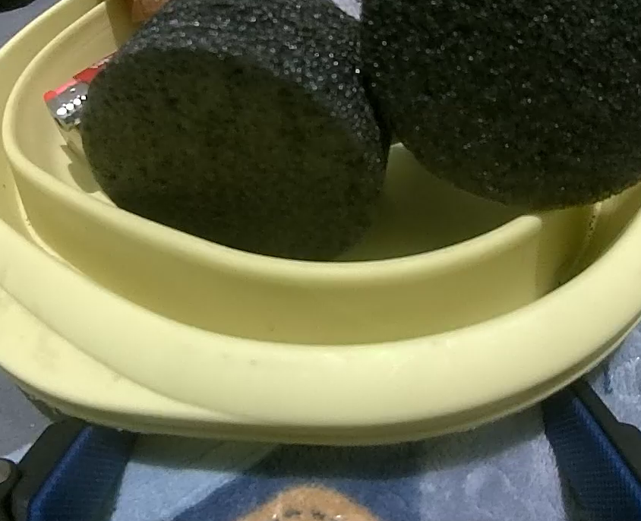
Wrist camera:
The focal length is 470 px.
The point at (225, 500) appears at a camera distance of 8.7 cm.
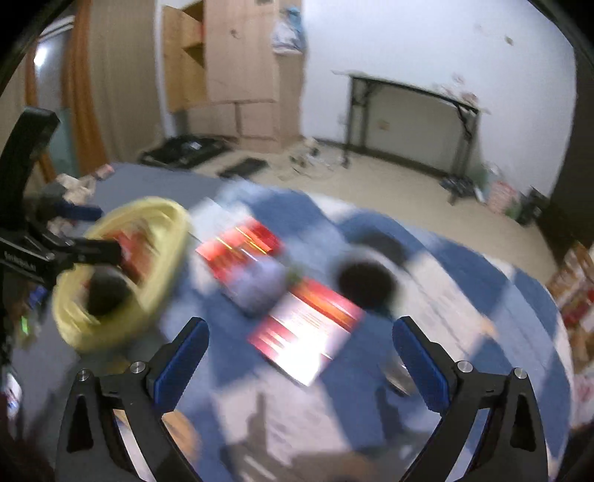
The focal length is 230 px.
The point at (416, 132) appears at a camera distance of 169.3 cm.
